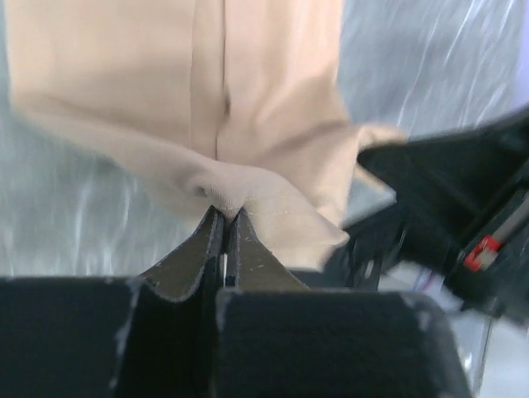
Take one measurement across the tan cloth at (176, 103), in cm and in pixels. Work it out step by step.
Physical size ≈ 23.3 cm
Opposite edges: (12, 103), (341, 103)
Apparent size = 341 - 12 = 329 px
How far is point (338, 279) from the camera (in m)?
0.387
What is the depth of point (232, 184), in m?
0.146
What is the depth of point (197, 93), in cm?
25.1
